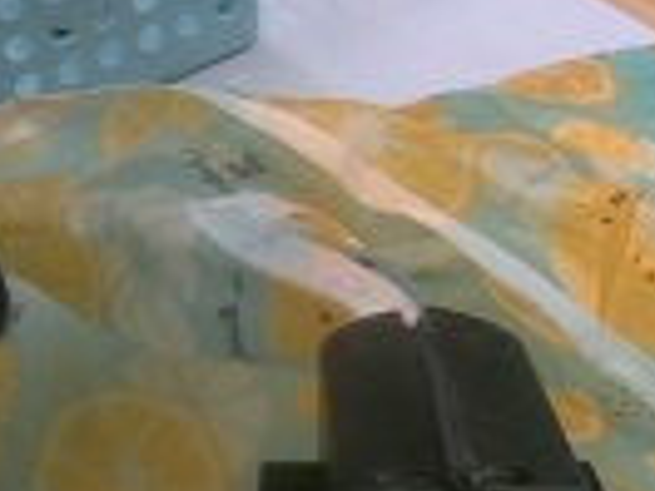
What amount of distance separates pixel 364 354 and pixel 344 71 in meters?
0.292

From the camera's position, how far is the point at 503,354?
107 millimetres

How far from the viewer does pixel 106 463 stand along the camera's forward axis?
24.9 centimetres

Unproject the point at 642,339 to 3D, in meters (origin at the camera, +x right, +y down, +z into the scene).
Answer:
(0.083, 0.025, 0.283)

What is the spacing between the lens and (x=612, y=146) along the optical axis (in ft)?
1.133

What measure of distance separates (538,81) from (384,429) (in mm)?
294

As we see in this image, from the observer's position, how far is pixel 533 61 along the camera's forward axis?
1.291ft

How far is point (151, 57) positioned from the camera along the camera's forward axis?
37.4 cm

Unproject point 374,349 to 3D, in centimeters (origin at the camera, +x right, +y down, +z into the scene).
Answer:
(0.5, 1.1, 11.0)

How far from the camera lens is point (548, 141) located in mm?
338

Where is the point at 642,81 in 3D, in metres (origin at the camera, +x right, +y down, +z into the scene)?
(0.105, -0.054, 0.367)

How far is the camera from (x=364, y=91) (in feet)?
1.256

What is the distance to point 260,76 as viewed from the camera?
39.0 cm

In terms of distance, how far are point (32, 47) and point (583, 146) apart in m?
0.175

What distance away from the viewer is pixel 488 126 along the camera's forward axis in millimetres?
345

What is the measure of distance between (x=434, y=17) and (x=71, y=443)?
233 mm
